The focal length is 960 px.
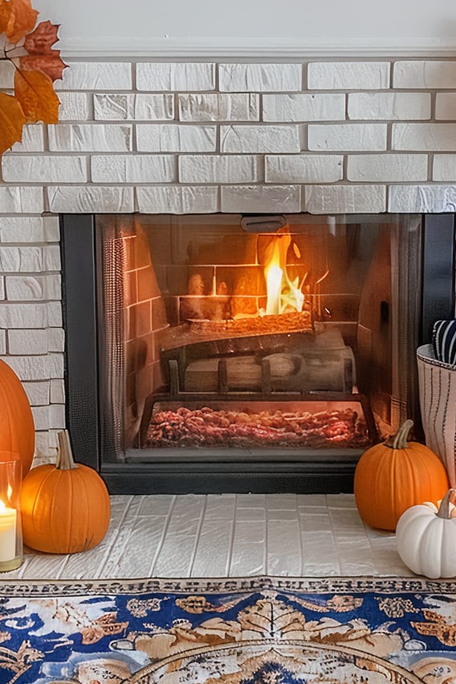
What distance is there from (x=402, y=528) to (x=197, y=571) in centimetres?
45

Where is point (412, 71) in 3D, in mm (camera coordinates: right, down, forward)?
(450, -661, 2314)

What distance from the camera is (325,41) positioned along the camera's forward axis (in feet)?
7.56

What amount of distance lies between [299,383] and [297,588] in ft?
2.51

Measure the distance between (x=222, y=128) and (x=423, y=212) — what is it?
55 cm

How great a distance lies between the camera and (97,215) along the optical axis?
2.47 metres

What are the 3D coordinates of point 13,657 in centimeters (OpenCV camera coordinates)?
(-38, 56, 177)

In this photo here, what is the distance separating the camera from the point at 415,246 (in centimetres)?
246

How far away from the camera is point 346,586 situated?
201 centimetres

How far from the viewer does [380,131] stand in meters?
2.36

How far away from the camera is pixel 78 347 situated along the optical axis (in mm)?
2499

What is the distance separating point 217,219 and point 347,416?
642 mm

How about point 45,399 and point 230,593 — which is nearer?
point 230,593

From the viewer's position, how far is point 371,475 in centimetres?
225

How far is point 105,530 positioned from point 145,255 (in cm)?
73

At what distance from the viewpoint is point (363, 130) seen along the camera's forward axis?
2362mm

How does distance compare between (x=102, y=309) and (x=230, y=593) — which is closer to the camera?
(x=230, y=593)

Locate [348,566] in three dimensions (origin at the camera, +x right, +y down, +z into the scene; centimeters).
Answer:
(26, 49, 210)

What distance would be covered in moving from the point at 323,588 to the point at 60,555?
0.61 meters

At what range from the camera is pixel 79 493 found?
2.16 m
